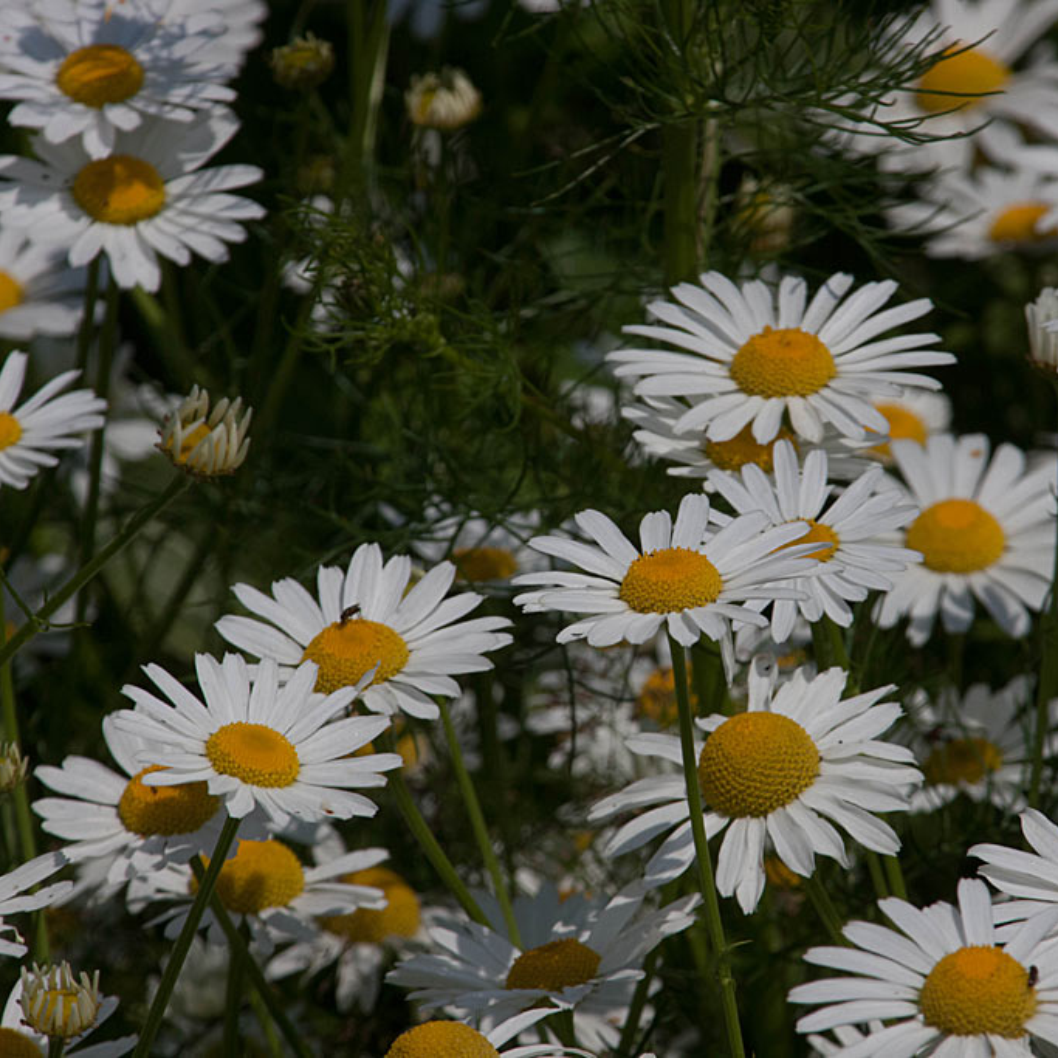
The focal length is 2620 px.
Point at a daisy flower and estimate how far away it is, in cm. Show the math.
Position in the image: (779, 357)
Endpoints: (609, 357), (951, 353)
Span in the image = √((951 - 609)² + (357 - 353)²) = 342 px
Physical span ≈ 4.4 cm
Distance from the camera = focal length × physical span / span in the image = 2620 × 4.4 / 342 = 33.7 cm
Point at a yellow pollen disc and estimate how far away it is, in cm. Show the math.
Position in the image: (756, 766)
Endpoints: (702, 787), (815, 742)
Span in the image = √((815 - 702)² + (787 - 742)²) = 122 px
Physical span ≈ 1.4 cm
Distance from the camera = focal length × physical span / span in the image = 2620 × 1.4 / 122 = 30.1 cm
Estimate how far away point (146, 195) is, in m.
0.38
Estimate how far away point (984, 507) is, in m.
0.41
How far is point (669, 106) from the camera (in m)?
0.36
